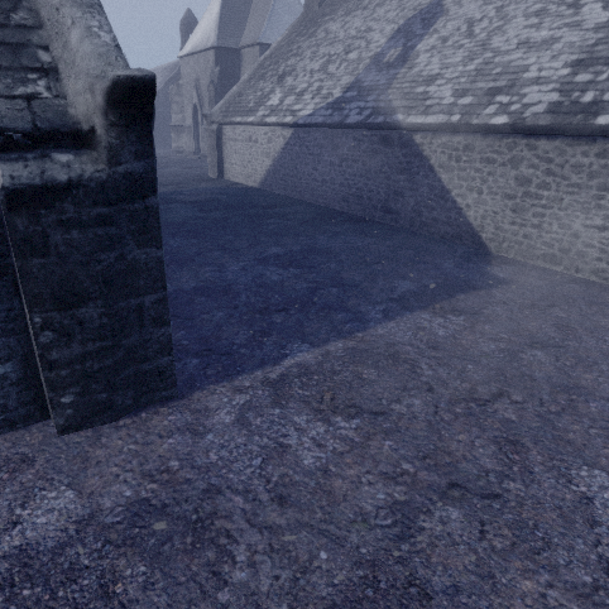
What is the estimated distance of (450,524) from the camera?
11.2 ft

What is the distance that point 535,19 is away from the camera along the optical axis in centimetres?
1051

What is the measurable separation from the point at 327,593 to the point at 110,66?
174 inches

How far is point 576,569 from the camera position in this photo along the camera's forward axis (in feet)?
10.4

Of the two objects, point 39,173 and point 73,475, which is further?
point 73,475

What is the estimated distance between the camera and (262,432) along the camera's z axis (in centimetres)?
417

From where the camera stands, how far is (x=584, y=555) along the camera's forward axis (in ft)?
10.8

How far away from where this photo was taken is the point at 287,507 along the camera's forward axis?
3.42m

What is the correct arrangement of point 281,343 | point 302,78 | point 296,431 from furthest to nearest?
point 302,78 → point 281,343 → point 296,431

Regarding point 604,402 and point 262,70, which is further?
point 262,70

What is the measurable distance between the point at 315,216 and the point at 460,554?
36.9ft

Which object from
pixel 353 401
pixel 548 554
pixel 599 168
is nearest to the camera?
pixel 548 554

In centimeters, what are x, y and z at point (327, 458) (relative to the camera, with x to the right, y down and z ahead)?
(20, 144, 394)

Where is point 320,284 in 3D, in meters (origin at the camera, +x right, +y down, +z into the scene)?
(0.27, -0.40, 7.90)

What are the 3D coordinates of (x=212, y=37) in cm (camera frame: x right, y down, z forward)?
(-654, -1890, 2718)

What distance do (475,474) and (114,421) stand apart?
3.56 metres

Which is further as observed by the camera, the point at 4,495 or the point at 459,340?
the point at 459,340

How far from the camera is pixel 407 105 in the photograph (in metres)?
11.6

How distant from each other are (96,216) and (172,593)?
2.91 meters

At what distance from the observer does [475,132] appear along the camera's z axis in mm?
9726

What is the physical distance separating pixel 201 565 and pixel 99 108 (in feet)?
11.7

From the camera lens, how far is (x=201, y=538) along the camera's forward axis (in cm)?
311

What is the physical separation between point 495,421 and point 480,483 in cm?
97
